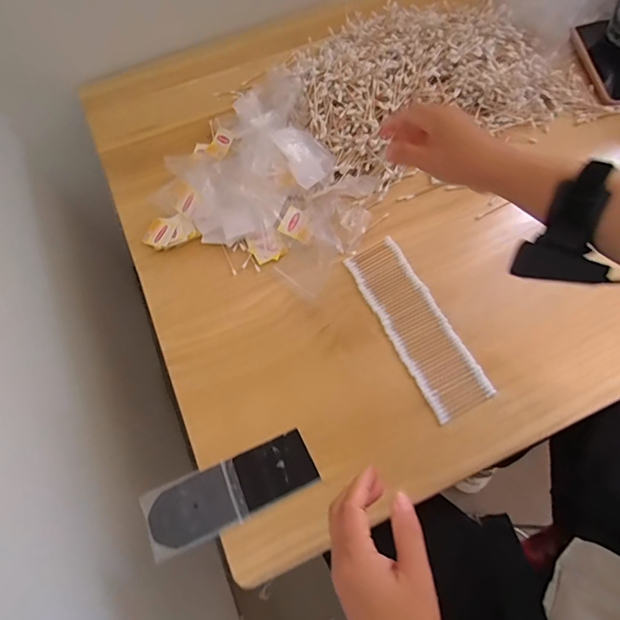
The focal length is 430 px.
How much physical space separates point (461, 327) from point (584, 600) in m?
0.273

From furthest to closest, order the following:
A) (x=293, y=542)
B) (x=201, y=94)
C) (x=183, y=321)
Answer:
(x=201, y=94)
(x=183, y=321)
(x=293, y=542)

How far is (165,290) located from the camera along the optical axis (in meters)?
0.551

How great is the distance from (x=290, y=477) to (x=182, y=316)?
23.0cm

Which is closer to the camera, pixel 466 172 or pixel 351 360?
pixel 466 172

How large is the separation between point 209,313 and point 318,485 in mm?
239

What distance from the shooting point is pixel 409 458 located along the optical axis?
0.453 metres

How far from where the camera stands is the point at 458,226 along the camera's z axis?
573mm

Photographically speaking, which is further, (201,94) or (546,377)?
(201,94)

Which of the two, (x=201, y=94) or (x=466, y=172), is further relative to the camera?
(x=201, y=94)

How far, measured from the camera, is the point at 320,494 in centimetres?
44.2

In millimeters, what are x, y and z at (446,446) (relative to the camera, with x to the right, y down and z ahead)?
(144, 143, 453)

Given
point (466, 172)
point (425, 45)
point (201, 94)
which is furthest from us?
point (201, 94)

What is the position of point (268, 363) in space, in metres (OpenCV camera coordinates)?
(-0.049, 0.062, 0.504)

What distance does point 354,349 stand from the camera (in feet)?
1.657

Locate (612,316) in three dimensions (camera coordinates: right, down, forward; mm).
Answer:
(349, 7, 499)

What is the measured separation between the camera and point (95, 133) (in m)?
0.680

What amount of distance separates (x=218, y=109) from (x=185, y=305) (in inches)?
13.76

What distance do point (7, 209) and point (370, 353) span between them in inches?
24.70

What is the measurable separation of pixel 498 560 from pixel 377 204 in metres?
0.440

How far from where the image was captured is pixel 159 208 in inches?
23.36

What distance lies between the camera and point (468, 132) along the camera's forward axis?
1.192ft

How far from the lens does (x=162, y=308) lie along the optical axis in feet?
1.766
